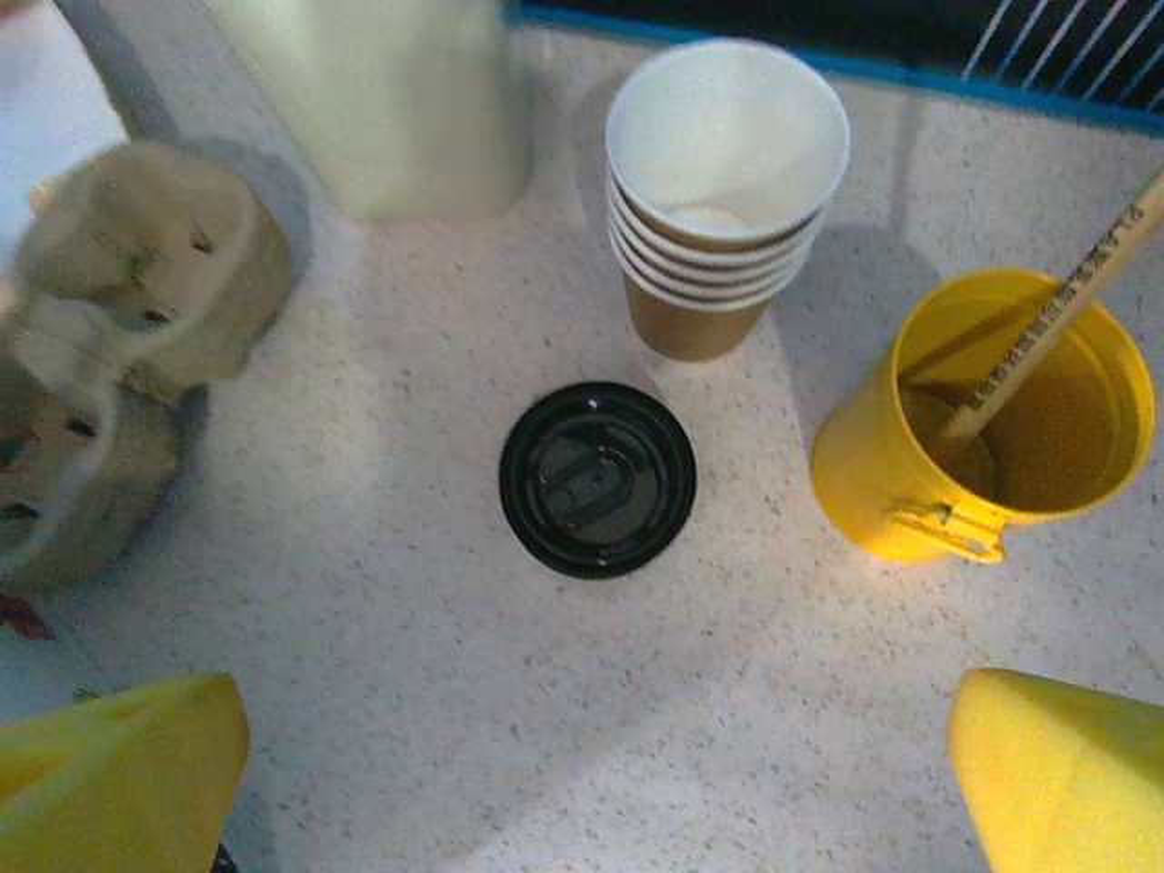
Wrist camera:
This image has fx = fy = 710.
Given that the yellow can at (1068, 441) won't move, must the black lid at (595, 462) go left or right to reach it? Right.
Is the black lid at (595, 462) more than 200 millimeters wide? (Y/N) N.
